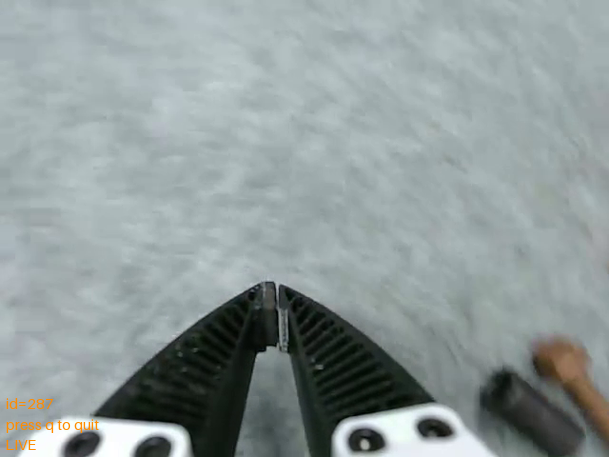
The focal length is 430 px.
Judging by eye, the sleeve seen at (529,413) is 0.151 m from the camera.
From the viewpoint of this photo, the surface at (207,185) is 0.161 m away.
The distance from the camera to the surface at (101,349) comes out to 0.139 m.
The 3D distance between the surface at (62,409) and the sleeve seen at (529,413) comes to 0.154 m.
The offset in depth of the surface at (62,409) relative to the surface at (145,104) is -0.034 m.
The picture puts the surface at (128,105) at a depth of 0.166 m.
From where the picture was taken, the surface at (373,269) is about 0.164 m away.
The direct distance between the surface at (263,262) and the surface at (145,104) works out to 0.076 m.
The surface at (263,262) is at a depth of 0.157 m.
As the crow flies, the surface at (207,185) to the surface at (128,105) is 0.044 m.
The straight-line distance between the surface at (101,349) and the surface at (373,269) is 0.098 m.
